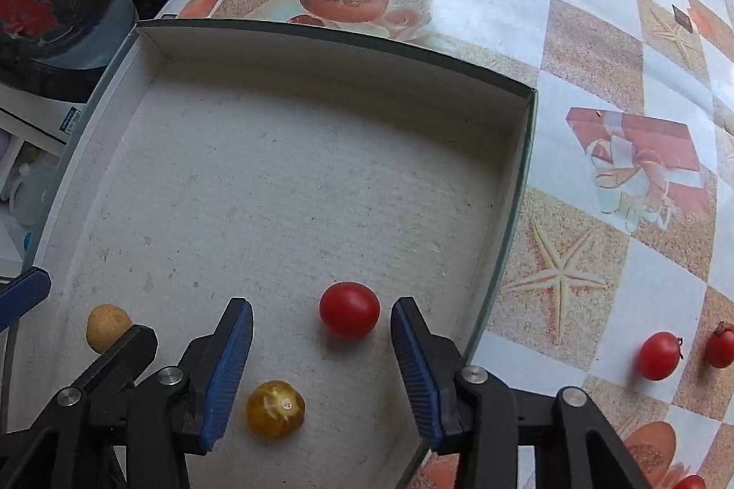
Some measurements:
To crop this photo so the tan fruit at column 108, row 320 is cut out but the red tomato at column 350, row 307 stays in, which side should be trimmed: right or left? left
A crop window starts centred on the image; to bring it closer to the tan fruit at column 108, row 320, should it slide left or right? left
